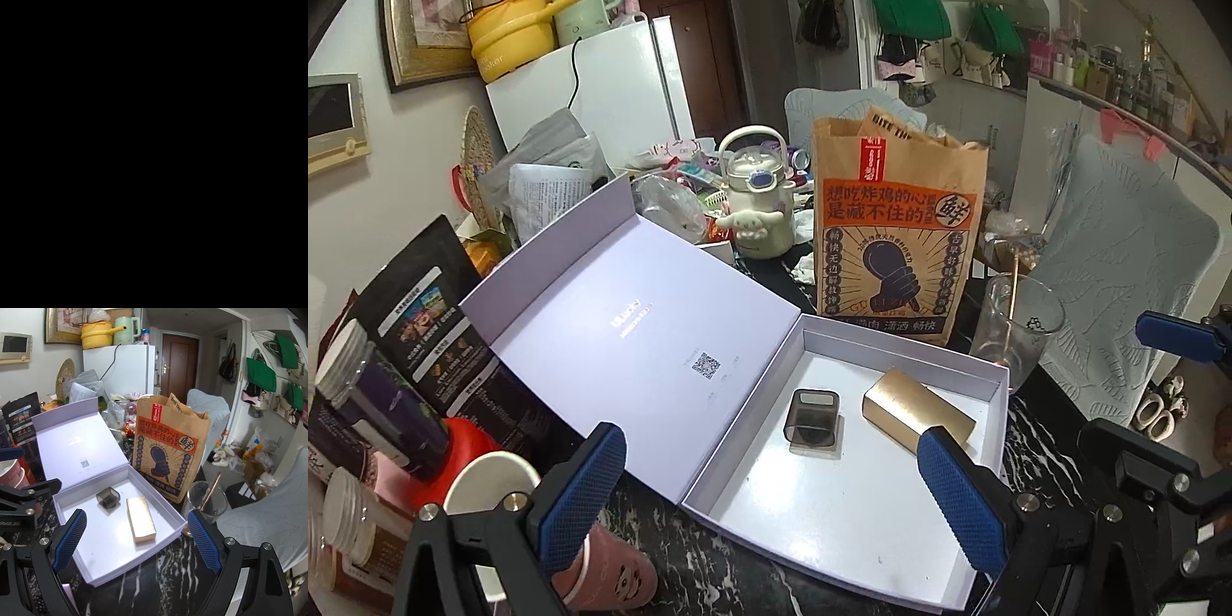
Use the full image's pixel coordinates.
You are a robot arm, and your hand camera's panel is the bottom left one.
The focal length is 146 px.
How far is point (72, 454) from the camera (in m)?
0.369
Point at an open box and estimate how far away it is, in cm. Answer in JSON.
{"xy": [96, 537], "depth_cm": 29.6}
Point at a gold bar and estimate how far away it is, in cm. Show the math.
Location: (141, 519)
Opposite edges: (129, 522), (151, 516)
Apparent span = √((151 − 129)² + (522 − 516)²) = 23 px
Actual span ≈ 4.7 cm
Depth = focal length × actual span / apparent span = 146 × 4.7 / 23 = 29.8 cm
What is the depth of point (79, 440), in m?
0.392
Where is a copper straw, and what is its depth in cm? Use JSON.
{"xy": [210, 493], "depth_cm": 27.9}
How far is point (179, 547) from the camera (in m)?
0.282
